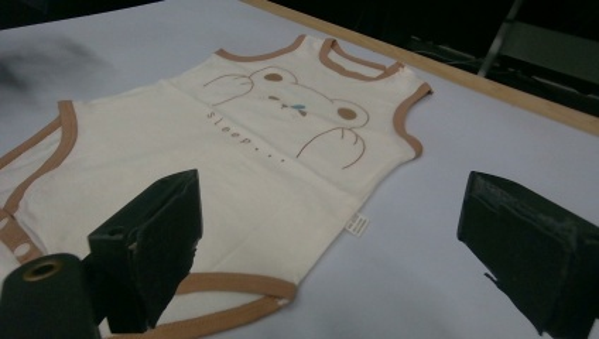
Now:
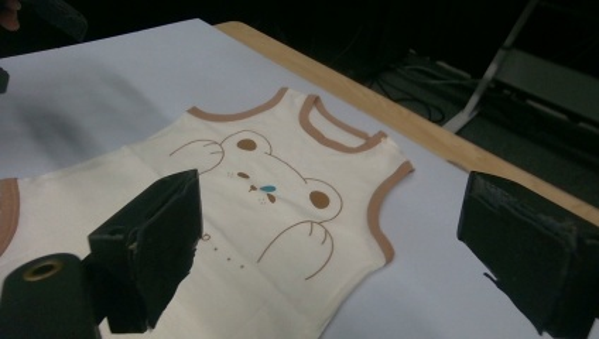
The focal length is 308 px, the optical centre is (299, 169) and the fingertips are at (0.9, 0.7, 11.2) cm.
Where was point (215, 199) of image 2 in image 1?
[250, 115]
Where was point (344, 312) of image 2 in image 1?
[382, 189]
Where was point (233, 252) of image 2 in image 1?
[273, 150]
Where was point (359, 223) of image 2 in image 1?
[387, 129]
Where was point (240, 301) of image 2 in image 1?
[285, 183]
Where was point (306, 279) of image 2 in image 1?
[344, 168]
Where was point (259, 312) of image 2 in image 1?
[303, 190]
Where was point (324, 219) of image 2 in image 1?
[353, 126]
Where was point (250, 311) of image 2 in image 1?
[296, 190]
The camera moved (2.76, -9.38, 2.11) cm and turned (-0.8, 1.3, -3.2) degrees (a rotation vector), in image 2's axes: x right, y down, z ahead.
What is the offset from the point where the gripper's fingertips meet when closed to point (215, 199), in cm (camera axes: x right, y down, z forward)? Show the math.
Same point in image 1: (250, 115)
Lens distortion: small
Corrected for the turn = (250, 115) rotated by (0.8, -1.3, 3.2) degrees = (246, 107)
Shift in y = 107 - 199 = -92 px
Pixels from centre = 107 - 169 = -62 px
Depth = (focal length × move down - pixels from centre × move ahead) / shift = (308 × (-9.38) - (-62) × 2.11) / (-92) = (-2889.04 - (-130.82)) / (-92) = -2758.22 / (-92) = 30.0 cm
Right of the camera = (x - centre x) × depth / focal length = (215 - 299) × 30.0 / 308 = -8.2 cm
Down from the camera = (y - centre y) × depth / focal length = (199 - 169) × 30.0 / 308 = 2.9 cm
From the fingertips = (right, down, depth) - fingertips = (-8.2, 2.9, 30.0) - (0.9, 0.7, 11.2) = (-9.1, 2.2, 18.8) cm
If I closed now, would that point be between the fingertips? no
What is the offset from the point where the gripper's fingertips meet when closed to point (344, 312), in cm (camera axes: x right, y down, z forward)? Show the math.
Same point in image 1: (382, 189)
Lens distortion: small
Corrected for the turn = (382, 189) rotated by (0.8, -1.3, 3.2) degrees = (373, 189)
Shift in y = 189 - 312 = -123 px
Pixels from centre = 189 - 169 = 20 px
Depth = (focal length × move down - pixels from centre × move ahead) / shift = (308 × (-9.38) - 20 × 2.11) / (-123) = (-2889.04 - 42.2) / (-123) = -2931.24 / (-123) = 23.8 cm
Right of the camera ≈ 3.5 cm
Down from the camera ≈ 11.2 cm
From the fingertips = (right, down, depth) - fingertips = (3.5, 11.2, 23.8) - (0.9, 0.7, 11.2) = (2.6, 10.5, 12.6) cm
If I closed now, would that point be between the fingertips? no
